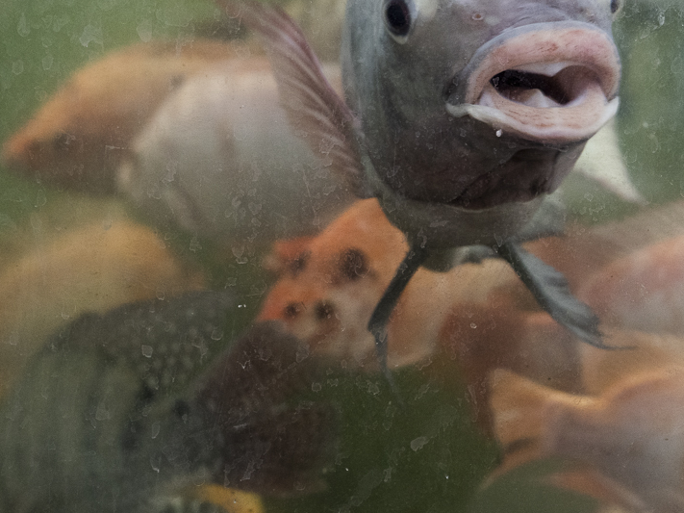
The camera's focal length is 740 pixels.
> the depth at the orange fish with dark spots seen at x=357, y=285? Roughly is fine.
It's roughly 0.31 meters from the lens.
